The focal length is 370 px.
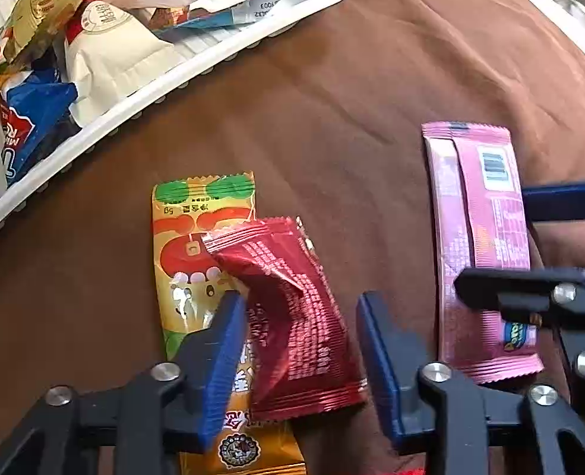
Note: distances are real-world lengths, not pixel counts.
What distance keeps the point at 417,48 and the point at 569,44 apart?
18.4 cm

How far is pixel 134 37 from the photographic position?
123mm

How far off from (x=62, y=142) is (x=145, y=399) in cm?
10.8

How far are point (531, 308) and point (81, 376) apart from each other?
0.526 feet

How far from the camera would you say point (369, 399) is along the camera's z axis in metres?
0.122

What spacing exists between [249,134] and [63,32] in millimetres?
103

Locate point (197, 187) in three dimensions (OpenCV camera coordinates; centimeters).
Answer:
(-3.8, -2.0, 14.3)

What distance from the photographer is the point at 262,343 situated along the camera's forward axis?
0.112 metres

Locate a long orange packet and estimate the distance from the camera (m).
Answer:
[187,233], 0.134 m

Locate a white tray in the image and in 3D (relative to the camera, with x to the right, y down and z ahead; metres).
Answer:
(312,2), at (0.010, -0.117, 0.156)

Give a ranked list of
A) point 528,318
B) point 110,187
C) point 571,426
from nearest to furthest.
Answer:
point 571,426 < point 528,318 < point 110,187

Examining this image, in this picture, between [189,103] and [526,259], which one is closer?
[526,259]

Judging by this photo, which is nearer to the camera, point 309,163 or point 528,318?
point 528,318

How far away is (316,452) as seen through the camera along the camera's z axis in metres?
0.115

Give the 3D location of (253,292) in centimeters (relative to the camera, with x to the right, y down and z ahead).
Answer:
(-1.3, 1.8, 11.9)

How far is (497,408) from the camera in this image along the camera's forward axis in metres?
0.067

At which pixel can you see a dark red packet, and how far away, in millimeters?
(294,322), 111 millimeters

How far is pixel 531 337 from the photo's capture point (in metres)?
0.125

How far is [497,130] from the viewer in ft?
0.541

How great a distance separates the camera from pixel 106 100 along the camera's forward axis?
0.126 metres
